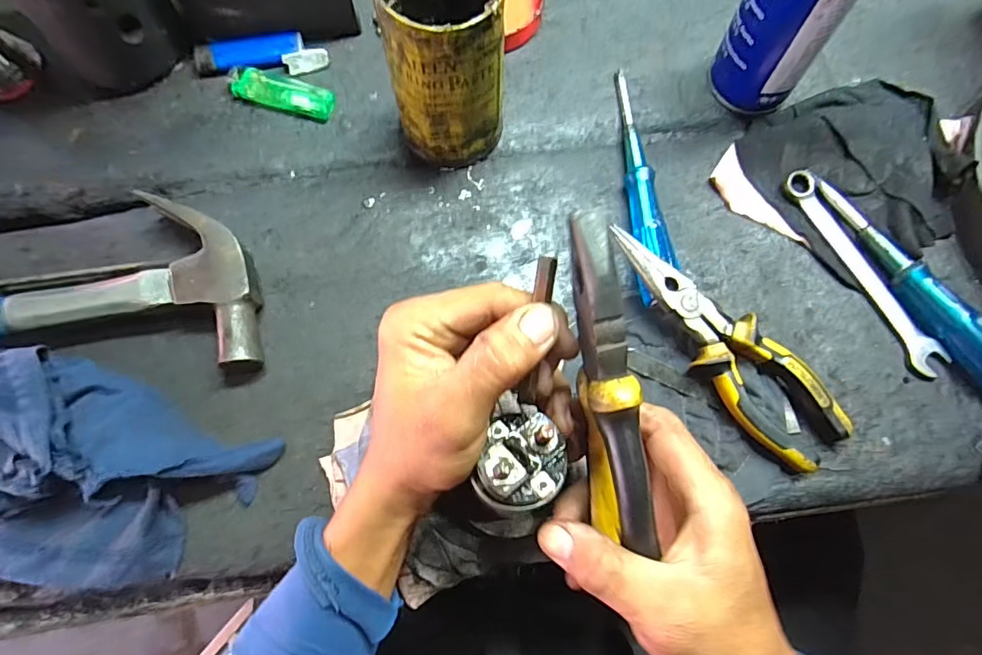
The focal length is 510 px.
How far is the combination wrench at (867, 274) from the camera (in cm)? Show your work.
Edge pixels: (789, 175), (938, 372)
True size across the view ≈ 17.2 cm
Apparent size = √((938 - 789)² + (372 - 175)²) = 247 px
Depth = focal length · true size / apparent size = 510 · 17.2 / 247 = 35.5 cm
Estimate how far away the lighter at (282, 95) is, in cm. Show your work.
Edge pixels: (230, 80), (335, 108)
True size across the view ≈ 8.1 cm
Apparent size = √((335 - 230)² + (108 - 80)²) = 109 px
Depth = focal length · true size / apparent size = 510 · 8.1 / 109 = 37.9 cm
